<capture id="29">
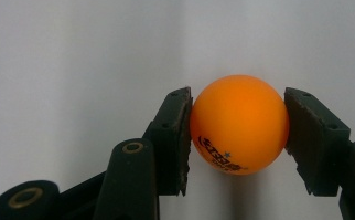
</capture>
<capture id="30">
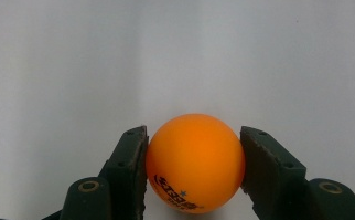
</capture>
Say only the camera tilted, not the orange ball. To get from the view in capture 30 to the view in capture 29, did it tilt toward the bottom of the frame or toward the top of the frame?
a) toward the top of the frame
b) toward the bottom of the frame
b)
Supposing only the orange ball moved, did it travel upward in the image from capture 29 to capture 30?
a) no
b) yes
a)
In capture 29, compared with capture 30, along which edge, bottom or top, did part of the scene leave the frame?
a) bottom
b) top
b)
